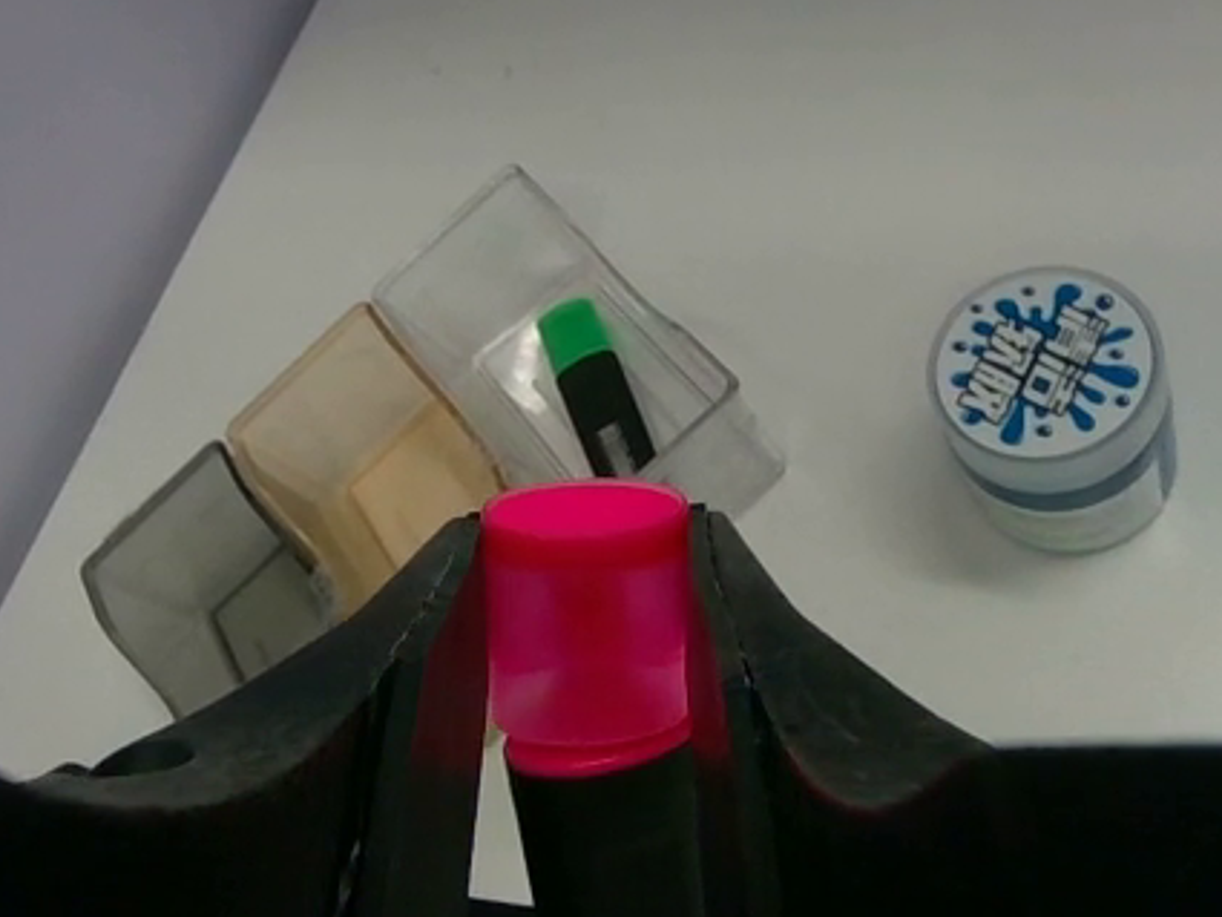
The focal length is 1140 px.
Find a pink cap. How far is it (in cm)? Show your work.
Location: (587, 590)
Endpoints: (581, 484), (601, 771)
Size in pixels = √((601 − 581)² + (771 − 484)²) = 288 px
True size ≈ 3.7 cm
Distance = focal length × true size ÷ size in pixels = 1140 × 3.7 ÷ 288 = 14.6 cm
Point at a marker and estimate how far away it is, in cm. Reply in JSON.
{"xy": [587, 375], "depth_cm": 45.0}
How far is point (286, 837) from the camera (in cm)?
5.7
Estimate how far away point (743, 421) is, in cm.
37.6
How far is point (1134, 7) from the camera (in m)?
0.44
